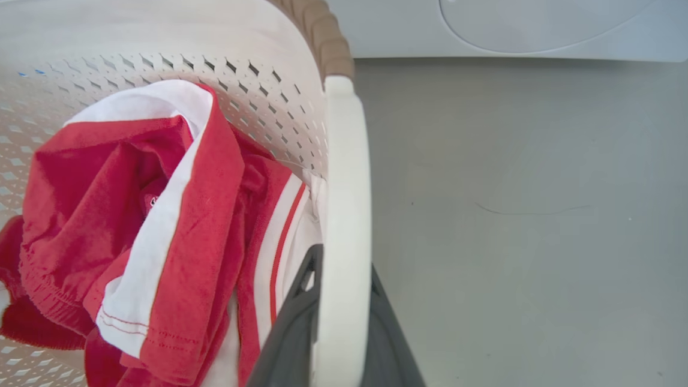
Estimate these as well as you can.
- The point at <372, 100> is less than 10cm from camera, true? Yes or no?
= no
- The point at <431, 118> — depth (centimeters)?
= 23.4
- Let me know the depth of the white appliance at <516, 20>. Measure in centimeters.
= 22.8
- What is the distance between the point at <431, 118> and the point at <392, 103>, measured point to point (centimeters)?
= 3.4
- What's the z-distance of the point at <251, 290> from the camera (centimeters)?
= 17.6
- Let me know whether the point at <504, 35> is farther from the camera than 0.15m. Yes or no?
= yes
